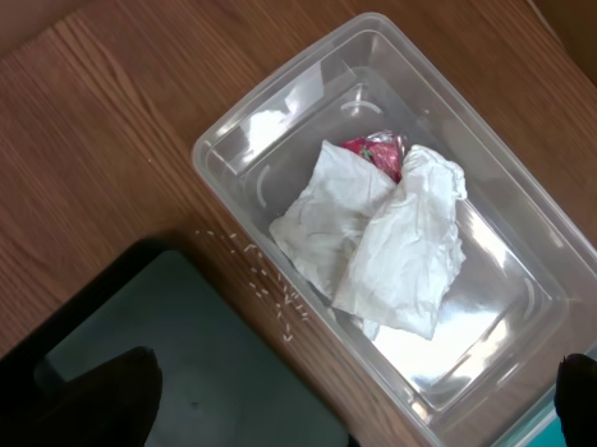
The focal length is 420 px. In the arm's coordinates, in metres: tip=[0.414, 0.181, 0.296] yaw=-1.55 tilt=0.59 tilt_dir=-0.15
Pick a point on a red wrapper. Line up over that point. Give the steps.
Red wrapper: at (380, 147)
Spot straight below the gripper: (326, 303)
Error right in the image ≈ 0.048 m
Error up in the image ≈ 0.139 m
Image right, in the arm's axes = (cos(yaw), sin(yaw)) = (cos(-1.55), sin(-1.55)) = (0.021, -1.000)
Image up, in the arm's axes = (-sin(yaw), cos(yaw)) = (1.000, 0.021)
Move = error right × image right + error up × image up = 0.048 × (0.021, -1.000) + 0.139 × (1.000, 0.021) = (0.140, -0.045) m
Goal = tip + move = (0.414, 0.181) + (0.140, -0.045) = (0.554, 0.136) m
Distance to move = √(0.140² + (-0.045)²) = 0.147 m
Lined up before the move (within 0.02 m)? 0.147 ≥ 0.02, so no
